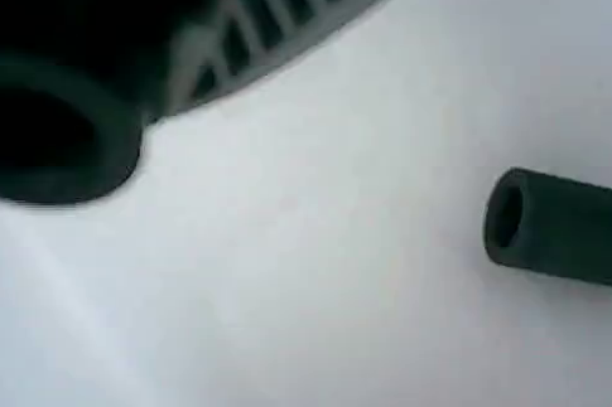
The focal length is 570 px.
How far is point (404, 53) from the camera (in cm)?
12.7
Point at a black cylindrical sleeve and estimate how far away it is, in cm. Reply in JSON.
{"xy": [591, 231], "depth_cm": 10.9}
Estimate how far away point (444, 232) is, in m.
0.121
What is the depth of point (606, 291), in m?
0.131
